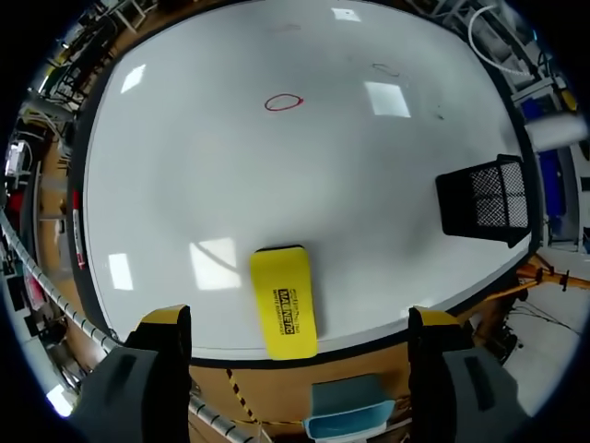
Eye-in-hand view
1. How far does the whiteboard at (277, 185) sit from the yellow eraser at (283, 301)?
10.4cm
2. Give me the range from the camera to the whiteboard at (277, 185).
17.9cm
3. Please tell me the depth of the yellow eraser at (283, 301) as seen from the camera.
15.4cm
